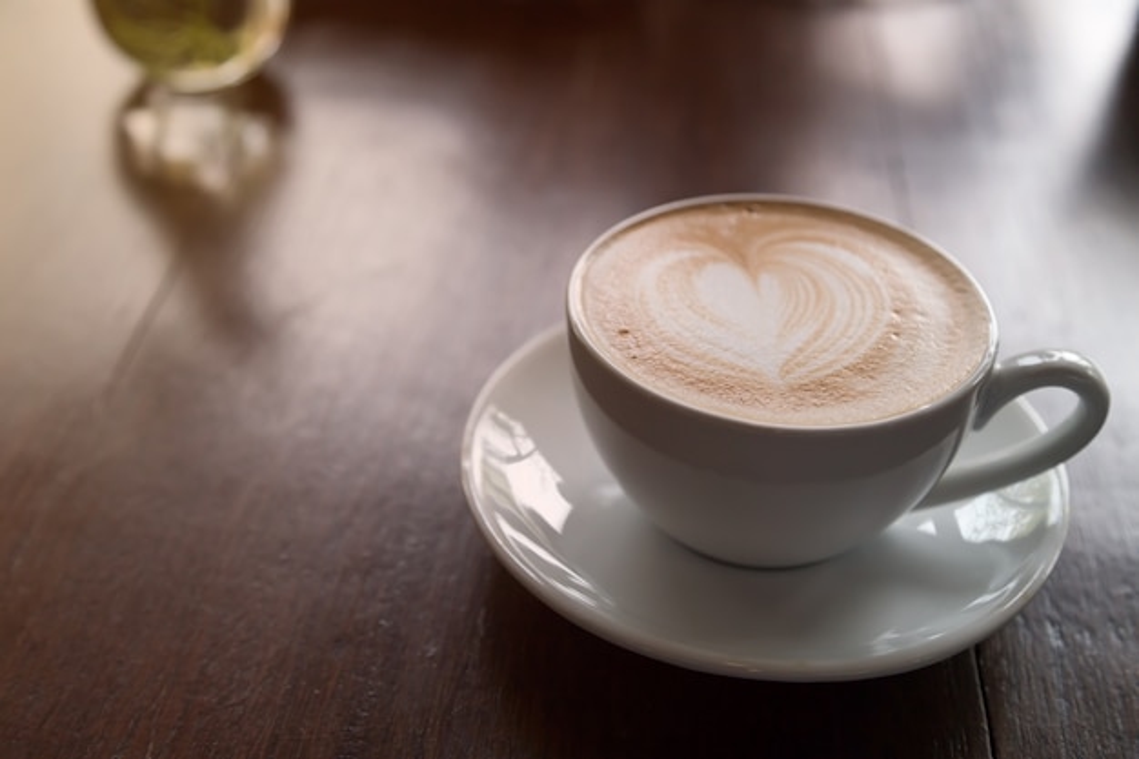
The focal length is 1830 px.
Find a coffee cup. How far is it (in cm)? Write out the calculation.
Position in the image: (796, 377)
Endpoints: (570, 337), (1101, 425)
Size in pixels = sqrt((1101 - 570)**2 + (425 - 337)**2) = 538 px
Actual size ~ 12.9 cm
Distance = focal length * actual size / size in pixels = 1830 * 12.9 / 538 = 43.9 cm
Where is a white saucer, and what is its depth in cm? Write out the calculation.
Position in the image: (725, 601)
Endpoints: (468, 497), (1025, 601)
Size in pixels = sqrt((1025 - 468)**2 + (601 - 497)**2) = 567 px
Actual size ~ 13.7 cm
Distance = focal length * actual size / size in pixels = 1830 * 13.7 / 567 = 44.2 cm
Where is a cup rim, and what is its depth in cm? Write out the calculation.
Position in the image: (774, 426)
Endpoints: (566, 292), (996, 350)
Size in pixels = sqrt((996 - 566)**2 + (350 - 292)**2) = 434 px
Actual size ~ 10.4 cm
Distance = focal length * actual size / size in pixels = 1830 * 10.4 / 434 = 43.9 cm
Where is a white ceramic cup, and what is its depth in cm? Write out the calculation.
Position in the image: (810, 465)
Endpoints: (595, 446), (1094, 435)
Size in pixels = sqrt((1094 - 595)**2 + (446 - 435)**2) = 499 px
Actual size ~ 11.6 cm
Distance = focal length * actual size / size in pixels = 1830 * 11.6 / 499 = 42.5 cm
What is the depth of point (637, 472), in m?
0.438
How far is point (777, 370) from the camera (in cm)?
43.5
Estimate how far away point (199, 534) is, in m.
0.469
